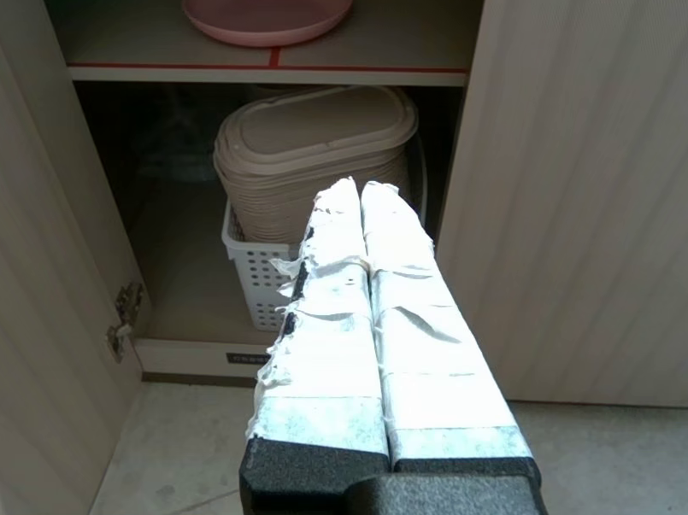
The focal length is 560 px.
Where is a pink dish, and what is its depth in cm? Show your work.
Location: (267, 4)
Edge pixels: (182, 6), (351, 6)
Size in the image = 351 − 182 = 169 px
Physical size ≈ 19.2 cm
Distance = focal length × physical size / size in the image = 560 × 19.2 / 169 = 63.6 cm
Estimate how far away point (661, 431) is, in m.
0.78
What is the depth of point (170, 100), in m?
1.09
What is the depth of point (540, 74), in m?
0.43
